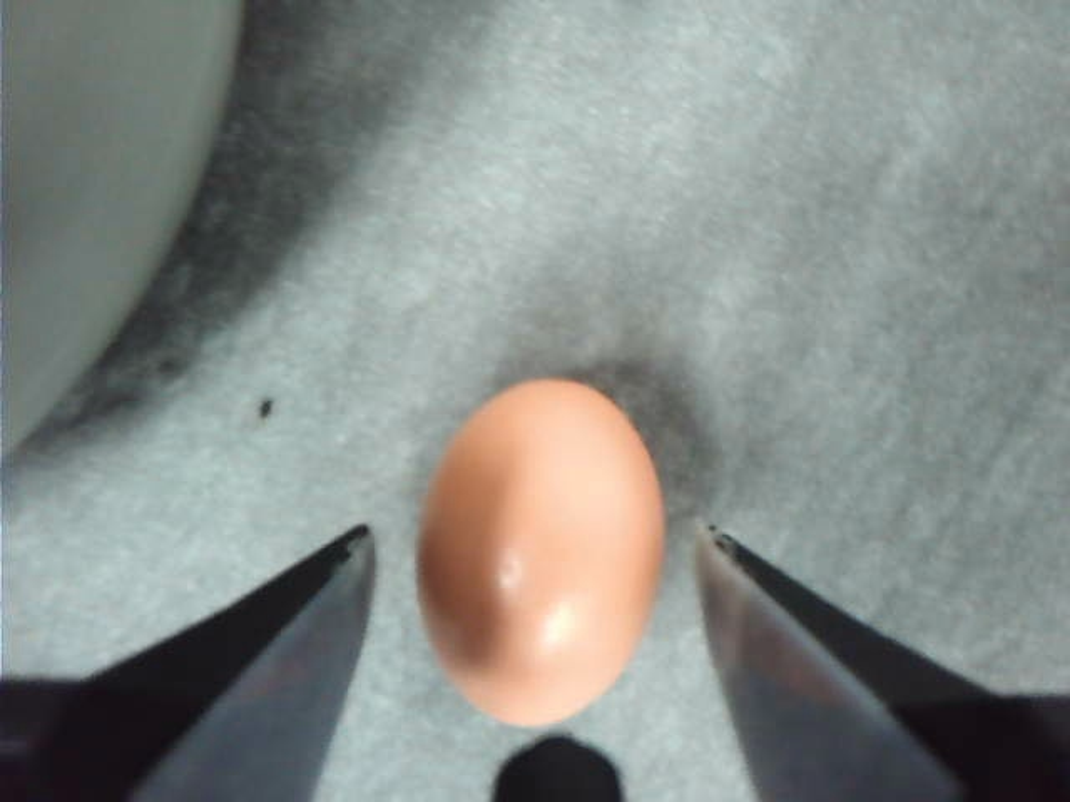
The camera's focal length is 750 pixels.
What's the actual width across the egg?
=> roughly 4.2 centimeters
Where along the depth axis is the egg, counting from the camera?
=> roughly 11.8 centimeters
